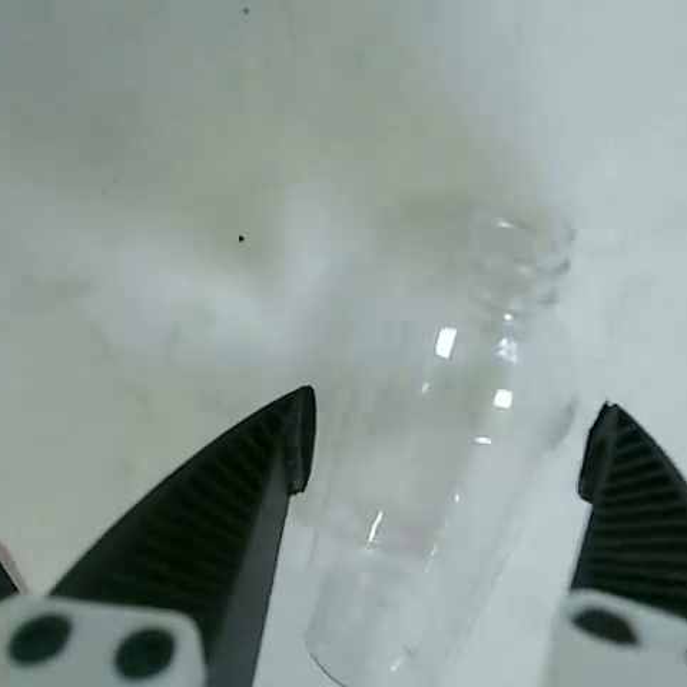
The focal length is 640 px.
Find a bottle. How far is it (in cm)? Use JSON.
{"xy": [460, 415], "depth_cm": 16.9}
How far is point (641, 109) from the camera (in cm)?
13.7
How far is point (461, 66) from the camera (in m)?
0.136
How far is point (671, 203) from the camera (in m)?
0.145
